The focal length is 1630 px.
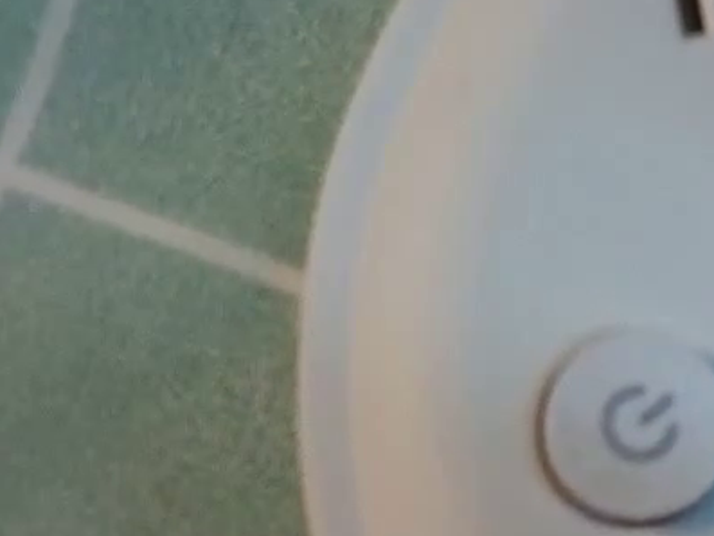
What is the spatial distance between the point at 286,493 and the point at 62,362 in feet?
0.084

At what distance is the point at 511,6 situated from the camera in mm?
133

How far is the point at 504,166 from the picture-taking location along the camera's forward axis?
0.129 m

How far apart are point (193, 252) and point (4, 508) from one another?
0.101ft

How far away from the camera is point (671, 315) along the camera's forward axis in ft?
0.412

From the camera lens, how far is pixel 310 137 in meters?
0.162

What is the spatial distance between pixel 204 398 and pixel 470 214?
42 millimetres

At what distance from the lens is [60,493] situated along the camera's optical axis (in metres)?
0.158

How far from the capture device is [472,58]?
0.132 metres

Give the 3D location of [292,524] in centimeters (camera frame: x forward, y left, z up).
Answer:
(15.6, 0.6, -2.5)

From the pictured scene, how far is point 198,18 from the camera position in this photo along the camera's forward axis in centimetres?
16.5

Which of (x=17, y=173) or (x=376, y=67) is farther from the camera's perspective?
(x=17, y=173)

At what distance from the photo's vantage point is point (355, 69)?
163 millimetres

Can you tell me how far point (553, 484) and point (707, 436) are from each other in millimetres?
12

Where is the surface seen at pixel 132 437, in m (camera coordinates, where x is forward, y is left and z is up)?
(0.159, 0.022, -0.017)

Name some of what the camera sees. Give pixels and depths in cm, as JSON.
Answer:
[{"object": "power button", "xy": [637, 427], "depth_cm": 12.3}]

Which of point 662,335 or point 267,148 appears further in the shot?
point 267,148
